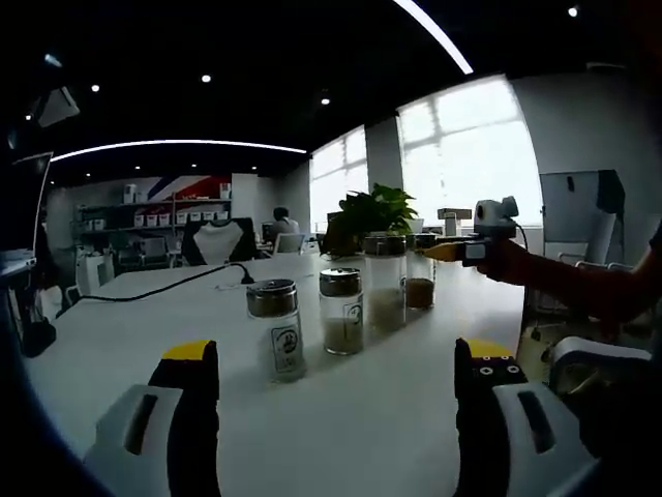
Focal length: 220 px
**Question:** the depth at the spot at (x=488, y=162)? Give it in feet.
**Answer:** 5.8 feet.

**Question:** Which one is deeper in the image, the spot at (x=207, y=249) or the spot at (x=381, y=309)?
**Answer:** The spot at (x=207, y=249).

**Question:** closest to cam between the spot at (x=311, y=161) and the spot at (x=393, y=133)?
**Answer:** The spot at (x=393, y=133).

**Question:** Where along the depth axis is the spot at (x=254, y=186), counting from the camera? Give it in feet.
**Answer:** 16.4 feet.

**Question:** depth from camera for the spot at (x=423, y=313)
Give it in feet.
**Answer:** 1.0 feet.

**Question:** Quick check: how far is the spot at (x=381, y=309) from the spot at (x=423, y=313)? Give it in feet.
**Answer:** 0.3 feet.

